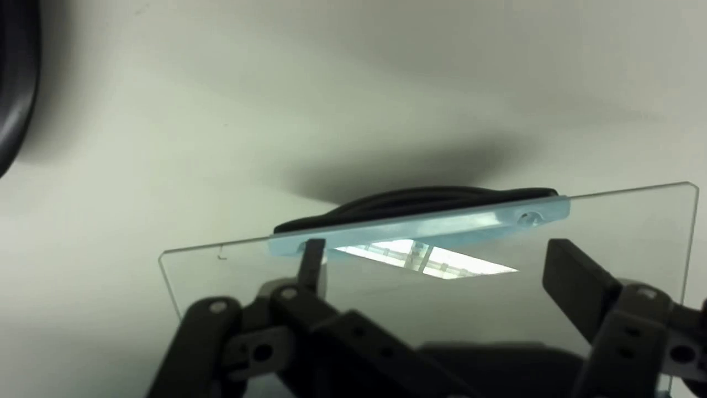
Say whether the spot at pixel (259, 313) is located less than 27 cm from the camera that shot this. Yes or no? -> yes
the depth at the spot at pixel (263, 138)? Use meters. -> 0.223 m
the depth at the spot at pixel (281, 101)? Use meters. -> 0.216 m
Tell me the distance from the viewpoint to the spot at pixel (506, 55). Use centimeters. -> 20.6 cm
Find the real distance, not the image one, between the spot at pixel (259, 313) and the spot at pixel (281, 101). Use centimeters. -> 13.2 cm
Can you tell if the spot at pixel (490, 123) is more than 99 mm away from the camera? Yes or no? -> yes
